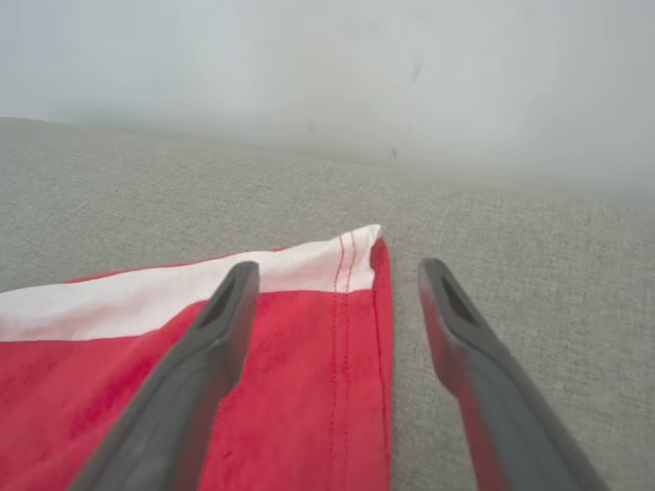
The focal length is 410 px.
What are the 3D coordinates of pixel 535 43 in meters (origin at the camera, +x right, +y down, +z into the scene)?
(0.151, -0.147, 0.287)

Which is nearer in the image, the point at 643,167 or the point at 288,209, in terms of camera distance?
the point at 288,209

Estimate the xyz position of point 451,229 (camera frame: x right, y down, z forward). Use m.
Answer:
(0.068, -0.009, 0.217)

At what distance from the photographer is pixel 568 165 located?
334mm

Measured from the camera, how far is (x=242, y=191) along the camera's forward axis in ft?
0.92

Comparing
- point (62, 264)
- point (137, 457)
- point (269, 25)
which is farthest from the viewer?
point (269, 25)

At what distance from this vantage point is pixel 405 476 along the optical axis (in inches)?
5.28

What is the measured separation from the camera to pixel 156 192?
29.7 centimetres

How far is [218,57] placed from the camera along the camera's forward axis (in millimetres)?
424

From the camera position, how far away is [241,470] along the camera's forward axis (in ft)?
0.48

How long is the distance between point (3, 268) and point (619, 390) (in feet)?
1.09

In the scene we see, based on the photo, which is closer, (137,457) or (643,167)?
(137,457)

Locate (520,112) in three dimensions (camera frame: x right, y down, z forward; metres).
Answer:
(0.158, -0.109, 0.325)

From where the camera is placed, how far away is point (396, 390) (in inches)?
6.47

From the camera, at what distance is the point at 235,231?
248 mm

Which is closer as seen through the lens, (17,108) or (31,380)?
(31,380)

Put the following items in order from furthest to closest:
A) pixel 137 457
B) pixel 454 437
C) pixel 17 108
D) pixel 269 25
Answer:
pixel 17 108 > pixel 269 25 > pixel 454 437 > pixel 137 457

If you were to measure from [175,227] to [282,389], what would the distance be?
14.1 cm

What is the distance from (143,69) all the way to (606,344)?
0.52 meters

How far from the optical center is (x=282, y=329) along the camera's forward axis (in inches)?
7.28

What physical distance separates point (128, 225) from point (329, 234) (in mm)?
138

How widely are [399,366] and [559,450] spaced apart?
119mm

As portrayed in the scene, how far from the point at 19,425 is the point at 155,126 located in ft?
1.44
